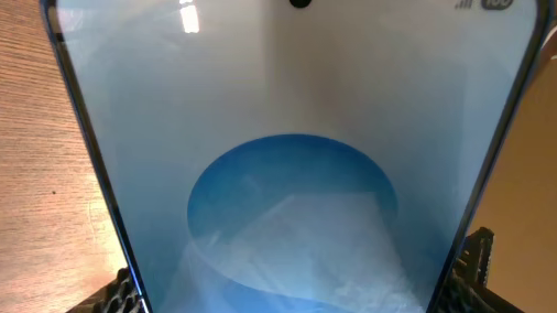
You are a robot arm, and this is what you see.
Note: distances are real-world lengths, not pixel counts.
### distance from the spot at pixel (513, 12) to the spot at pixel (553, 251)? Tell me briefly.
They're about 0.924 m apart.

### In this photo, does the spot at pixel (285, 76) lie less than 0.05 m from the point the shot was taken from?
no

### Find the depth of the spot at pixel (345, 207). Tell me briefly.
That's 0.074 m.

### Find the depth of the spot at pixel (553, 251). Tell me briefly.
Roughly 0.747 m from the viewpoint.

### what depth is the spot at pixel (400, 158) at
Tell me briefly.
Maybe 0.068 m.

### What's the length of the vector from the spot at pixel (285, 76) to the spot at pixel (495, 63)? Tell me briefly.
Best guess: 0.036 m.

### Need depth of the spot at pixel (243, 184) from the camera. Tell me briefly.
Maybe 0.072 m.

